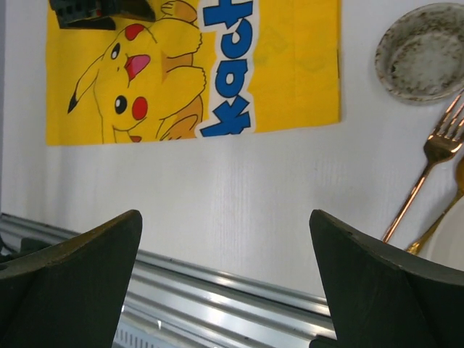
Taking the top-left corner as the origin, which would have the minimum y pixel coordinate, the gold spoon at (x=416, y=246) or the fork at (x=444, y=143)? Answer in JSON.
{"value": "the fork"}
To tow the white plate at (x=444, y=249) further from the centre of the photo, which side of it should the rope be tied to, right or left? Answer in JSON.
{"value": "right"}
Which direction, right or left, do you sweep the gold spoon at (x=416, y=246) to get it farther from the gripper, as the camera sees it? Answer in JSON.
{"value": "right"}
